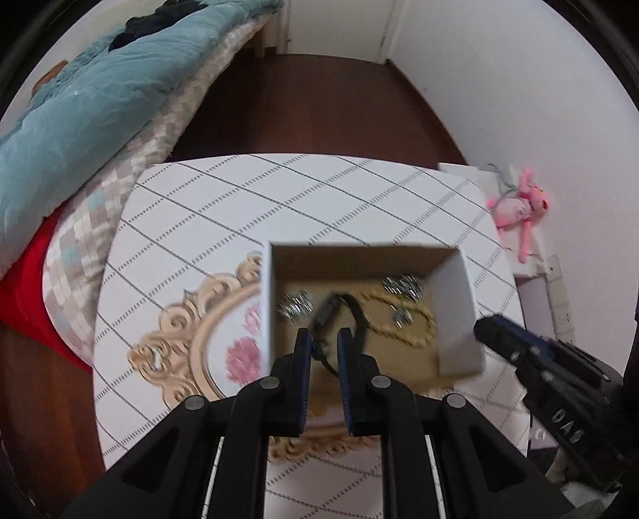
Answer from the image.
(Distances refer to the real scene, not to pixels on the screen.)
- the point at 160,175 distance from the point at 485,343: 41 cm
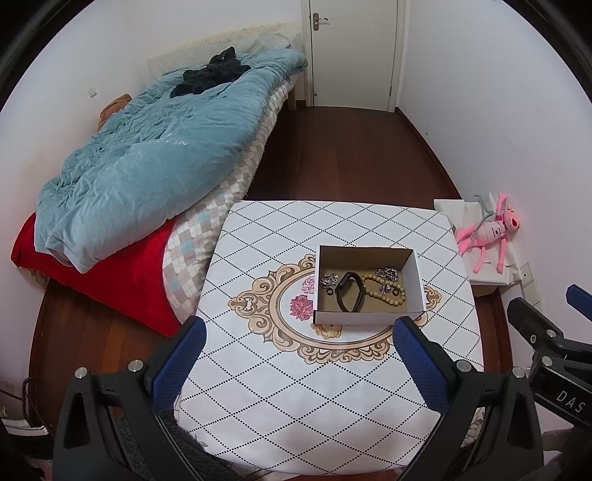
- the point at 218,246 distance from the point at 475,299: 105 cm
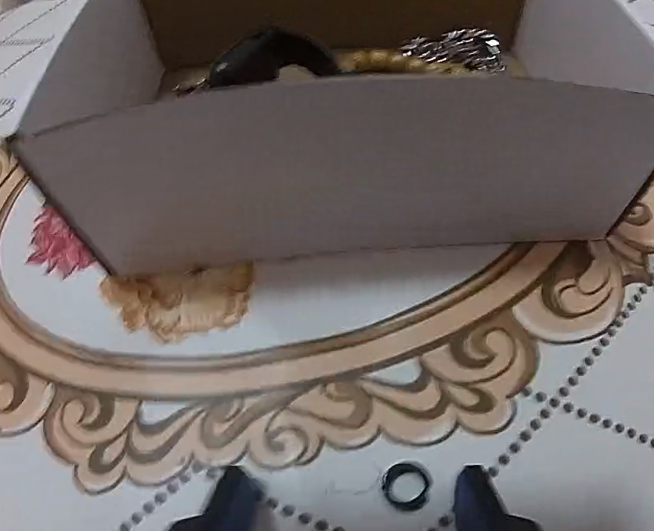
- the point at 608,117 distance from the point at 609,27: 6 cm
